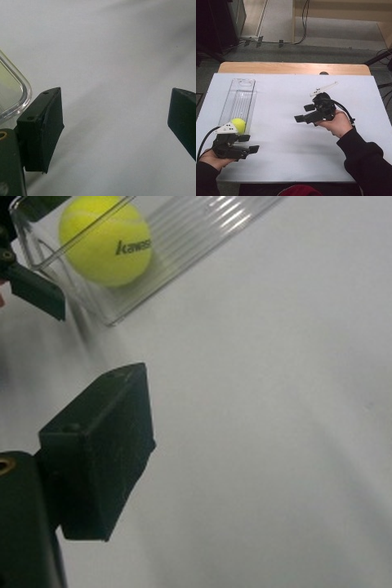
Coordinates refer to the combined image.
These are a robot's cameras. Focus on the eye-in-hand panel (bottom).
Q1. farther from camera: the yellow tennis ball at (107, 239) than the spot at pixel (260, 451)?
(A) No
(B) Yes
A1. B

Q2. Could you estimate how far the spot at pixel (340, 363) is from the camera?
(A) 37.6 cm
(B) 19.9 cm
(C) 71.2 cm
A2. B

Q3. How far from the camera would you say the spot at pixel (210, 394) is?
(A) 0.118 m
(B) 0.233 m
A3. B

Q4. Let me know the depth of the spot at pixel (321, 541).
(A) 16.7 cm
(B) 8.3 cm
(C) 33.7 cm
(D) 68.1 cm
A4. A

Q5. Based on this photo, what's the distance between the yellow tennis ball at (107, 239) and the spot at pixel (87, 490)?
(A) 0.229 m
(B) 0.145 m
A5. A

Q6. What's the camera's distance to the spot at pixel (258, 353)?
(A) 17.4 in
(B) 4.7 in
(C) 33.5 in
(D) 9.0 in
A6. D

